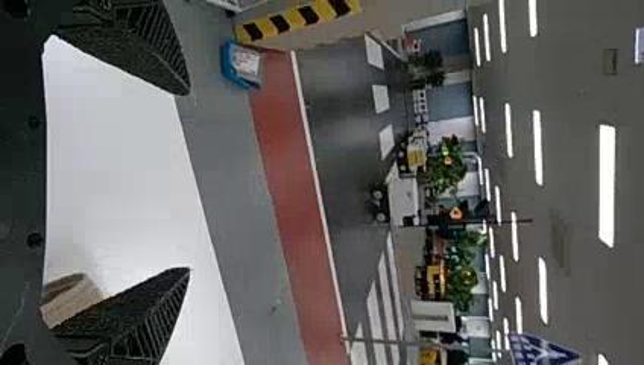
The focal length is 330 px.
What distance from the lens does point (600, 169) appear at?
11.000ft

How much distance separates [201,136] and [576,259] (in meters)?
5.014

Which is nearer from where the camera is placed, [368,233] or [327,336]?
[327,336]

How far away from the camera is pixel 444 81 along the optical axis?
44.473 feet

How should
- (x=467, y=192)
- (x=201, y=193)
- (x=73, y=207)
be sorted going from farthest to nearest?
(x=467, y=192), (x=201, y=193), (x=73, y=207)

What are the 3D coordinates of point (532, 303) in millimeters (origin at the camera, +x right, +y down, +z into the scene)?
(4409, 2566, 6836)

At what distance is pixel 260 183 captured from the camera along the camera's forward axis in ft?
7.200

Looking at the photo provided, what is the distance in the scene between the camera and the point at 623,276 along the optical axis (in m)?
3.205

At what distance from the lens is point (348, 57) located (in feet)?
15.906

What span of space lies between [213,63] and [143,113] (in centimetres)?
158.8

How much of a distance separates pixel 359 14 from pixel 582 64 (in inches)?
123.36

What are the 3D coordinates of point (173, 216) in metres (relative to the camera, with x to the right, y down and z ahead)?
(-0.200, 0.048, 0.442)

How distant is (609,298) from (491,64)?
23.435 ft

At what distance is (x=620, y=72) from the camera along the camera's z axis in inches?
115.15

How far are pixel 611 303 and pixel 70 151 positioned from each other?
480.6 centimetres

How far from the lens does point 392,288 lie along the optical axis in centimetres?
620.2

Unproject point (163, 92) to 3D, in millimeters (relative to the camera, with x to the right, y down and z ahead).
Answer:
(-214, -120, 440)

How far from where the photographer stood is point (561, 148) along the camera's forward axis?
452.5 centimetres

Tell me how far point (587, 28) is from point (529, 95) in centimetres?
248.0

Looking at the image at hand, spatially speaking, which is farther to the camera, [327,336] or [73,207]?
[327,336]

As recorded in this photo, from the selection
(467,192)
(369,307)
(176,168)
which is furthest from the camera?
(467,192)

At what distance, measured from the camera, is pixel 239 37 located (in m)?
2.070

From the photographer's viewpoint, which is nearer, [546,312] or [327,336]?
[327,336]
